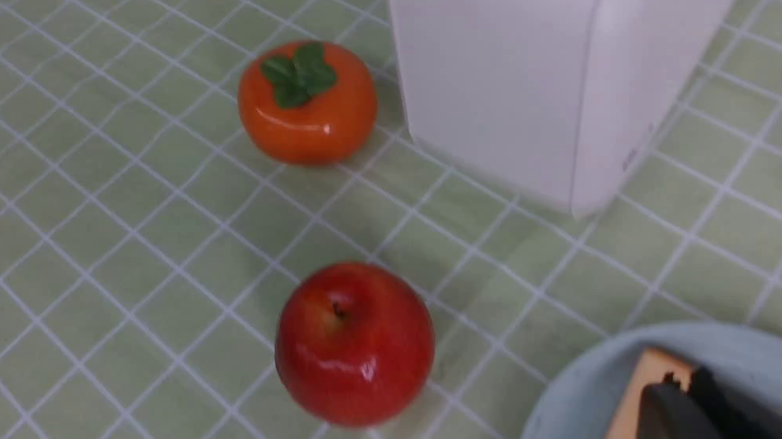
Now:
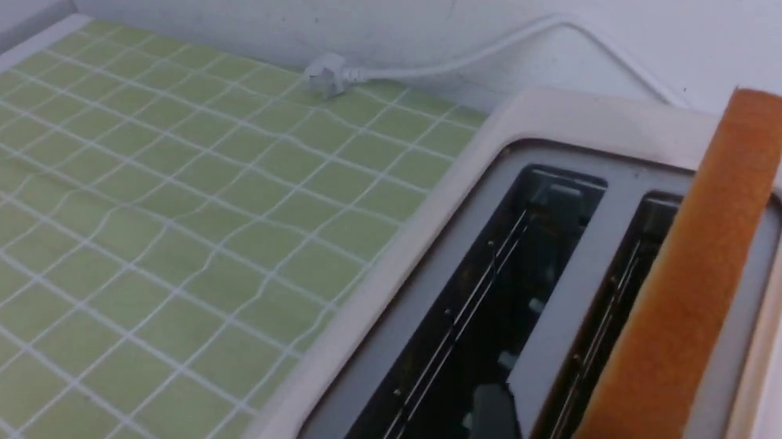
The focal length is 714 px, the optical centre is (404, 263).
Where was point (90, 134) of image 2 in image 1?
out of view
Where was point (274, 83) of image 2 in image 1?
out of view
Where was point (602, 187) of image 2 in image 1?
out of view
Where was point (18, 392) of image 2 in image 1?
[208, 10]
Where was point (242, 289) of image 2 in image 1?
out of view
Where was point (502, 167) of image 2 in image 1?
out of view
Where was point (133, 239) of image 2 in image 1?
out of view
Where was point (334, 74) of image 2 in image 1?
out of view
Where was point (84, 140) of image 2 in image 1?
out of view
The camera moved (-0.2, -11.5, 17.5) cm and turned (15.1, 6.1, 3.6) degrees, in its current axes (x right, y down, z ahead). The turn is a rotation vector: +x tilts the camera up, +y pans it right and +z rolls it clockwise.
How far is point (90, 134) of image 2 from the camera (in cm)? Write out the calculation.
Same point in image 1: out of view, so can't triangulate
Estimated depth ≈ 63.3 cm
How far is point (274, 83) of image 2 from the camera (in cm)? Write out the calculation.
Same point in image 1: out of view, so can't triangulate
Estimated depth ≈ 65.8 cm
